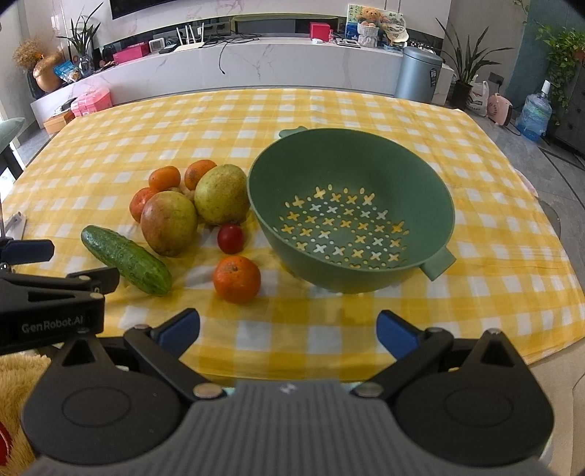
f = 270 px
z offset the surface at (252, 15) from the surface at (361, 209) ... 1.019 metres.
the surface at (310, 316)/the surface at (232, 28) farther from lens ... The surface at (232, 28).
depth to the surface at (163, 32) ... 1.347 metres.
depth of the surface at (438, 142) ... 0.447 metres.
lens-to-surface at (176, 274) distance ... 0.267 metres.
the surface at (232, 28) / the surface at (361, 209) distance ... 1.877 metres.
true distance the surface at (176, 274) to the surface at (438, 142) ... 0.501 metres.
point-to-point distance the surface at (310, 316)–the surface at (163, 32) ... 2.140 metres.
